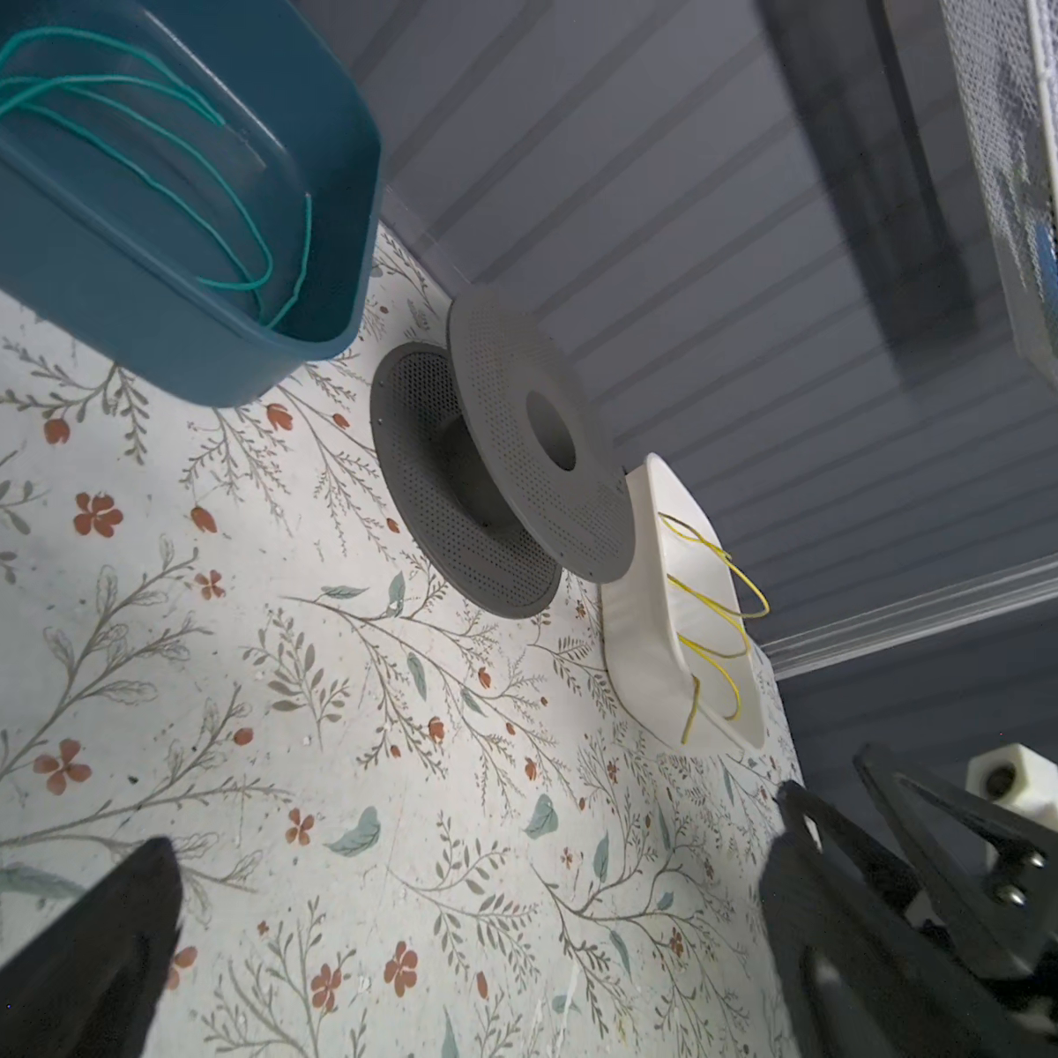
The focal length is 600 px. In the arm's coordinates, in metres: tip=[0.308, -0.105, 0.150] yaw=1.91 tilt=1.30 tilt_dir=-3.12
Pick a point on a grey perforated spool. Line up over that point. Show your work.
Grey perforated spool: pixel (491, 563)
Spot straight below the gripper: (95, 957)
Error right in the picture ≈ 0.167 m
Error up in the picture ≈ 0.212 m
Picture right, in the arm's axes = (cos(yaw), sin(yaw)) = (cos(1.91), sin(1.91)) = (-0.333, 0.943)
Picture up, in the arm's axes = (-sin(yaw), cos(yaw)) = (-0.943, -0.333)
Move = error right × picture right + error up × picture up = 0.167 × (-0.333, 0.943) + 0.212 × (-0.943, -0.333) = (-0.256, 0.087) m
New position = tip + move = (0.308, -0.105) + (-0.256, 0.087) = (0.052, -0.018) m
Distance to move = √((-0.256)² + 0.087²) = 0.270 m
Lined up before moving (within 0.02 m)? 0.270 ≥ 0.02, so no
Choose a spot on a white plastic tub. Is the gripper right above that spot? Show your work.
White plastic tub: pixel (650, 607)
Spot straight below the gripper: (95, 957)
Error right in the picture ≈ 0.292 m
Error up in the picture ≈ 0.218 m
Picture right, in the arm's axes = (cos(yaw), sin(yaw)) = (cos(1.91), sin(1.91)) = (-0.333, 0.943)
Picture up, in the arm's axes = (-sin(yaw), cos(yaw)) = (-0.943, -0.333)
Move = error right × picture right + error up × picture up = 0.292 × (-0.333, 0.943) + 0.218 × (-0.943, -0.333) = (-0.303, 0.203) m
New position = tip + move = (0.308, -0.105) + (-0.303, 0.203) = (0.005, 0.098) m
Distance to move = √((-0.303)² + 0.203²) = 0.365 m
Lined up (within 0.02 m)? 0.365 ≥ 0.02, so no
